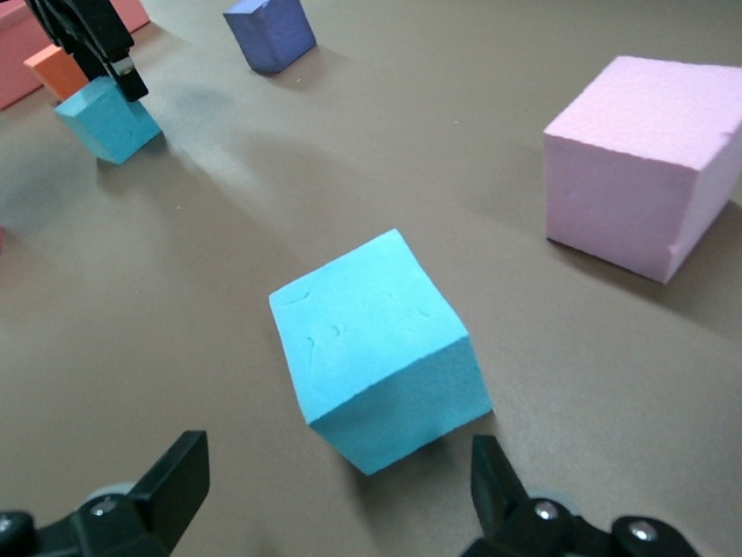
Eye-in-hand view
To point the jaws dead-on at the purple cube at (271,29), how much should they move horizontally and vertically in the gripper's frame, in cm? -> The alignment correction needed for the purple cube at (271,29) in the tool frame is 9.2 centimeters left and 28.3 centimeters up.
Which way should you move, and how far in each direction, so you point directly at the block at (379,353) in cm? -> The move is 1.3 centimeters right and 3.7 centimeters up.
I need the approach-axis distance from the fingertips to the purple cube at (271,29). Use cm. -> 33.4 centimeters along the approach axis.
